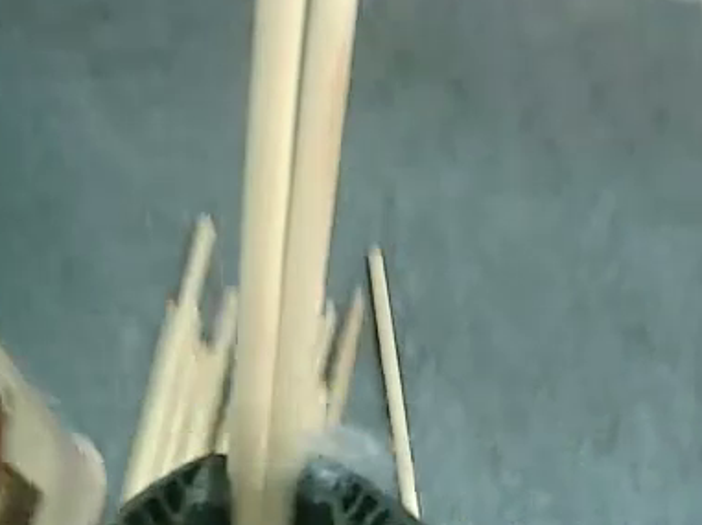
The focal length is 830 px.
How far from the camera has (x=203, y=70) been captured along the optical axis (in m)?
0.354

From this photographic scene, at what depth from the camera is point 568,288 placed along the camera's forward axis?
0.330 metres

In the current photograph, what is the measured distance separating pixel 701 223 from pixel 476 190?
0.306 feet

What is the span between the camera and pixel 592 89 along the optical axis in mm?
371

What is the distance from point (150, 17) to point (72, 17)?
32 millimetres

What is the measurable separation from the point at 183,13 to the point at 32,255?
0.413 ft

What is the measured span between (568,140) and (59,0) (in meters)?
0.224

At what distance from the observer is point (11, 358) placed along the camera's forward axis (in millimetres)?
296

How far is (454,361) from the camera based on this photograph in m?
0.313

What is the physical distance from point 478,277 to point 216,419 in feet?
0.379

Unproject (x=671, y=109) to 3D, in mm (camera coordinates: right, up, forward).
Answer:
(138, 66, 371)

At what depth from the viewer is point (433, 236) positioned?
334 mm

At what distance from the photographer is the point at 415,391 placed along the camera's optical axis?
0.306m

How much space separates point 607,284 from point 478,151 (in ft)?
0.247

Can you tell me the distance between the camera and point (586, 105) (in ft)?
1.205

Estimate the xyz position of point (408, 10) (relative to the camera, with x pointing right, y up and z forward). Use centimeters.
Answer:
(2.5, 11.1, 37.8)

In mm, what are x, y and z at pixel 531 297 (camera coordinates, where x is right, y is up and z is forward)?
(70, -14, 327)

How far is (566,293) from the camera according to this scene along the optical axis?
33.0 cm
